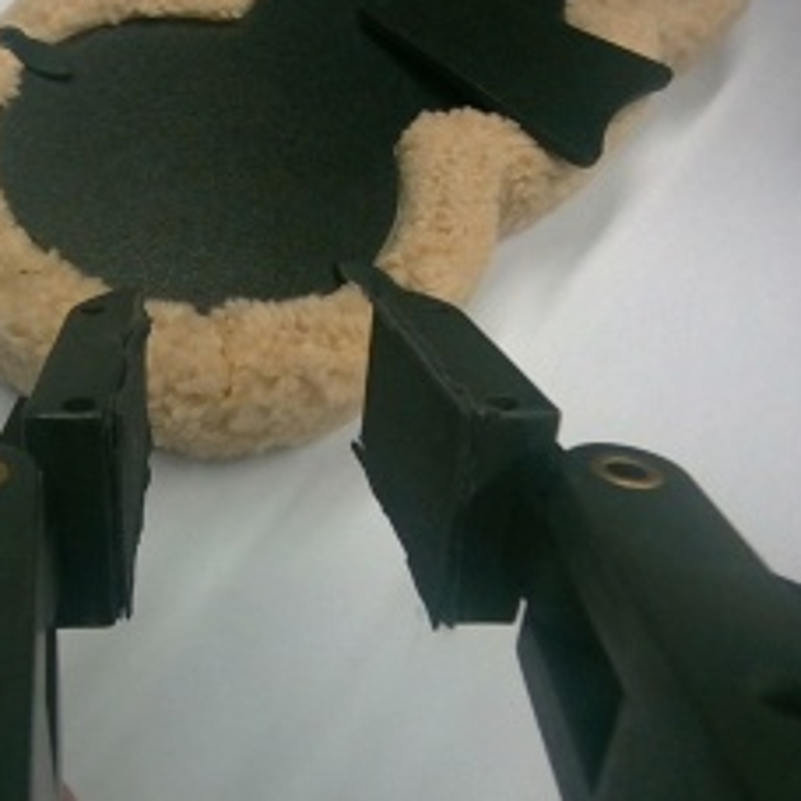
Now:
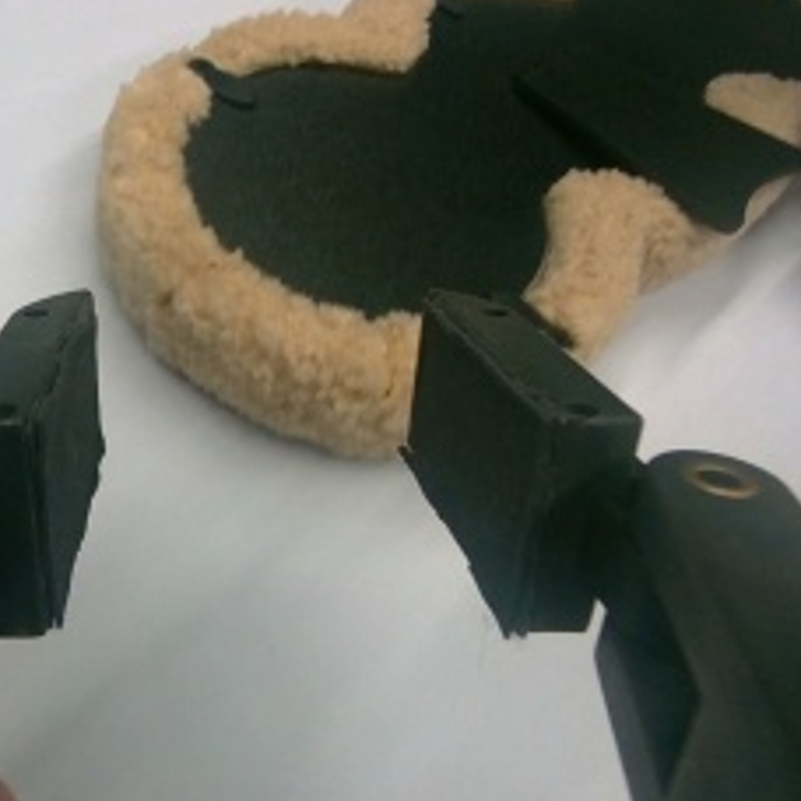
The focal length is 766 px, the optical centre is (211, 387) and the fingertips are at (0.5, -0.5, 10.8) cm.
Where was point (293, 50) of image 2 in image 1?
[112, 7]
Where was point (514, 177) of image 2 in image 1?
[363, 125]
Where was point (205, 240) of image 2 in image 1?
[15, 243]
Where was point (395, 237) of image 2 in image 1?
[232, 211]
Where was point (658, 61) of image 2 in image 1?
out of view
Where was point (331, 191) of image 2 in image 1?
[161, 166]
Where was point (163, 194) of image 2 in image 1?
out of view
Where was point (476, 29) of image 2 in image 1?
out of view
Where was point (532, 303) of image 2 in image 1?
[384, 270]
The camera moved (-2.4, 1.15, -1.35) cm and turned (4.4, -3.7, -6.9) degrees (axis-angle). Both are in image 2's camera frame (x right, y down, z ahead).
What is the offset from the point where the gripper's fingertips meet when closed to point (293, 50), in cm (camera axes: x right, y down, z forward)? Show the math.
In image 1: (112, 7)
Lens distortion: small
Corrected for the turn = (112, 7) rotated by (-4.4, 3.7, 6.9) degrees = (205, 73)
Parallax in x = 205 − 293 = -88 px
Pixels from centre = 205 − 211 = -6 px
Depth = (focal length × move right − pixels from centre × move ahead) / parallax = (766 × (-2.4) − (-6) × (-1.35)) / (-88) = (-1838.4 − 8.1) / (-88) = -1846.5 / (-88) = 21.0 cm
Right of the camera = (x − centre x) × depth / focal length = (293 − 211) × 21.0 / 766 = 2.2 cm
Down from the camera = (y − centre y) × depth / focal length = (50 − 387) × 21.0 / 766 = -9.2 cm
Offset = (right, down, depth) − fingertips = (2.2, -9.2, 21.0) − (0.5, -0.5, 10.8) = (1.7, -8.7, 10.2) cm
Between the fingers? no
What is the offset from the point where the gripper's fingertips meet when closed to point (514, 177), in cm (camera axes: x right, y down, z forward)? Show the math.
In image 1: (363, 125)
Lens distortion: small
Corrected for the turn = (363, 125) rotated by (-4.4, 3.7, 6.9) degrees = (438, 208)
Parallax in x = 438 − 514 = -76 px
Pixels from centre = 438 − 211 = 227 px
Depth = (focal length × move right − pixels from centre × move ahead) / parallax = (766 × (-2.4) − 227 × (-1.35)) / (-76) = (-1838.4 − (-306.45)) / (-76) = -1531.95 / (-76) = 20.2 cm
Right of the camera = (x − centre x) × depth / focal length = (514 − 211) × 20.2 / 766 = 8.0 cm
Down from the camera = (y − centre y) × depth / focal length = (177 − 387) × 20.2 / 766 = -5.5 cm
Offset = (right, down, depth) − fingertips = (8.0, -5.5, 20.2) − (0.5, -0.5, 10.8) = (7.5, -5.0, 9.4) cm
Between the fingers? no
